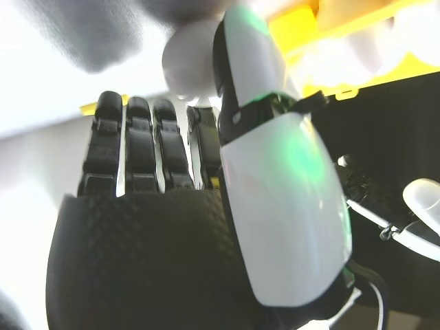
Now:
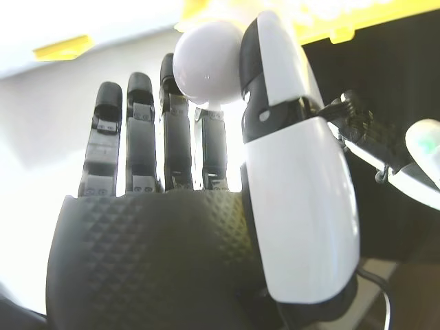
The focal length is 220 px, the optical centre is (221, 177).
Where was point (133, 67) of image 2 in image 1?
hidden
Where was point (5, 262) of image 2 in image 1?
[22, 287]
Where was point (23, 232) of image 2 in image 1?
[43, 259]
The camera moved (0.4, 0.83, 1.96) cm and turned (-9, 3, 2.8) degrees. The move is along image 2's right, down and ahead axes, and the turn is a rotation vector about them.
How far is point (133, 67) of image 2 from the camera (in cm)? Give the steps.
Same point in image 1: hidden, so can't triangulate
Depth ~ 33.0 cm
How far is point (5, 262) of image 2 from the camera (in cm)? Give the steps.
Same point in image 1: (22, 287)
Lens distortion: too large to triangulate
Depth ~ 28.7 cm
